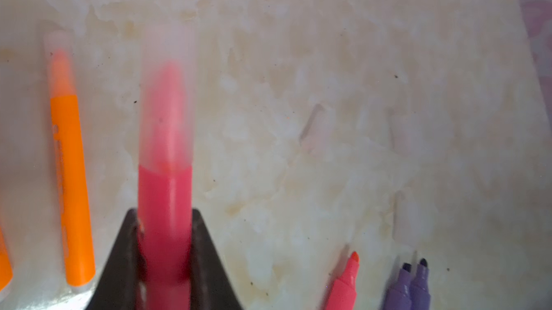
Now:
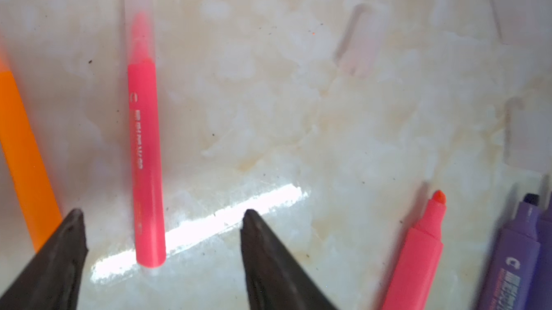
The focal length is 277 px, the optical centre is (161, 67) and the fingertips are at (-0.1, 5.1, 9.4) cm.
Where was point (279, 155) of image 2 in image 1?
[256, 206]
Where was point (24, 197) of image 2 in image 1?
[68, 210]
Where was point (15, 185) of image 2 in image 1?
[64, 195]
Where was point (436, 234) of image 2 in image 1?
[352, 286]
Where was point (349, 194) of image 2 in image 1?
[298, 246]
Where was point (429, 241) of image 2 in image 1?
[348, 291]
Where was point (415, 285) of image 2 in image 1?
out of view
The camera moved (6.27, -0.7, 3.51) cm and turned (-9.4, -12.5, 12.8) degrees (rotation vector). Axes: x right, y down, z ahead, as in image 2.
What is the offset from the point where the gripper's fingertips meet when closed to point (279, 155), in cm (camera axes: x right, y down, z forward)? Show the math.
Same point in image 1: (256, 206)
Lens distortion: small
With the camera's turn undone = (256, 206) rotated by (9.4, 12.5, -12.8) degrees = (347, 134)
Parallax in x = 347 - 279 = 68 px
Pixels from centre = 347 - 161 = 186 px
Depth = (focal length * move right - pixels from centre * move ahead) / parallax = (277 * 6.27 - 186 * 3.51) / 68 = (1736.79 - 652.86) / 68 = 1083.93 / 68 = 15.9 cm
Right of the camera ≈ 6.9 cm
Down from the camera ≈ 4.8 cm
From the fingertips = (right, down, depth) - fingertips = (6.9, 4.8, 15.9) - (-0.1, 5.1, 9.4) = (7.0, -0.3, 6.5) cm
Would closing now pinch that exact spot? no
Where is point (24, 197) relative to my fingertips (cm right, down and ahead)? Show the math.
Same point in image 1: (68, 210)
Lens distortion: small
With the camera's turn undone = (68, 210) rotated by (9.4, 12.5, -12.8) degrees = (161, 162)
Parallax in x = 161 - 24 = 137 px
Pixels from centre = 161 - 161 = 0 px
Depth = (focal length * move right - pixels from centre * move ahead) / parallax = (277 * 6.27 - 0 * 3.51) / 137 = (1736.79 - 0) / 137 = 1736.79 / 137 = 12.7 cm
Right of the camera ≈ -6.3 cm
Down from the camera ≈ 5.6 cm
From the fingertips = (right, down, depth) - fingertips = (-6.3, 5.6, 12.7) - (-0.1, 5.1, 9.4) = (-6.2, 0.5, 3.3) cm
Would closing now pinch that exact spot? no
